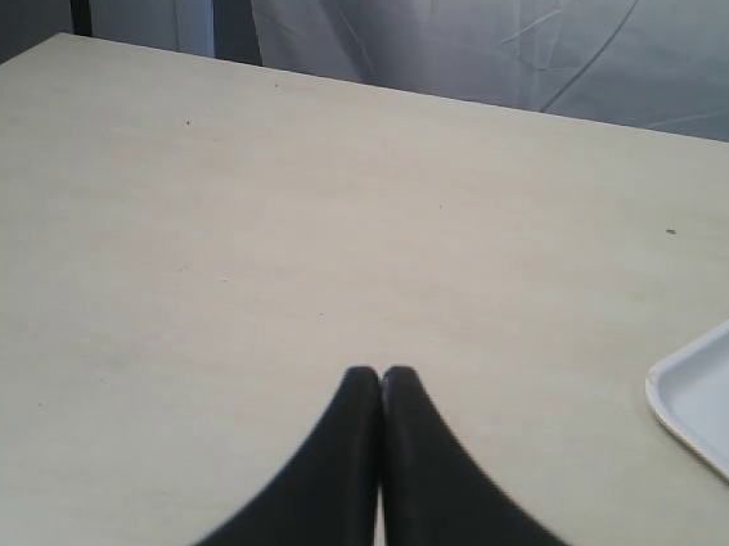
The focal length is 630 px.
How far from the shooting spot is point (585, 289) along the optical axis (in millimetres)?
421

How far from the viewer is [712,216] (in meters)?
0.52

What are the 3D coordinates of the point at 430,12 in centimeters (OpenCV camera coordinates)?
(8.1, -32.1, 76.5)

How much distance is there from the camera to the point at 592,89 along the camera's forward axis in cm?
76.2

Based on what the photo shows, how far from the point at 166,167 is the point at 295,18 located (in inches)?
19.50

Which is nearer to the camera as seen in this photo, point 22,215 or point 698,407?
point 698,407

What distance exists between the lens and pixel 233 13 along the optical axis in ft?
3.05

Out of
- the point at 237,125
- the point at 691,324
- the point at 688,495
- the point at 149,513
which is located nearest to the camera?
the point at 149,513

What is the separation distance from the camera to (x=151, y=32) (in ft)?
3.17

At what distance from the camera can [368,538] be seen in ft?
0.23

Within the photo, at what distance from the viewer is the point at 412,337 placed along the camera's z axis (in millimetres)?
367

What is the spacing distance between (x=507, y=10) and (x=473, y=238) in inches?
16.27

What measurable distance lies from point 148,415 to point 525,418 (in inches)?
7.37

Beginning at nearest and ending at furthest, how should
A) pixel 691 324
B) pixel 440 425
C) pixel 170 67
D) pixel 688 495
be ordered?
pixel 440 425 < pixel 688 495 < pixel 691 324 < pixel 170 67

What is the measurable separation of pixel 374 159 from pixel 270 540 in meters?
0.48

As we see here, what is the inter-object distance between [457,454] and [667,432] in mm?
293

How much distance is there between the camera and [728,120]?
744 mm

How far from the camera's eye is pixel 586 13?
71.6 cm

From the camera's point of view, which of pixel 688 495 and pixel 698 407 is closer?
pixel 688 495

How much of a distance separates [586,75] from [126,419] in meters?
0.66

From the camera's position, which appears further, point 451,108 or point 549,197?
point 451,108

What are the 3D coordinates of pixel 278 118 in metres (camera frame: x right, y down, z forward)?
(-0.078, -0.140, 0.569)

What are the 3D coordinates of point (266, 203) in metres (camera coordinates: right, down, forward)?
(-0.071, -0.051, 0.459)
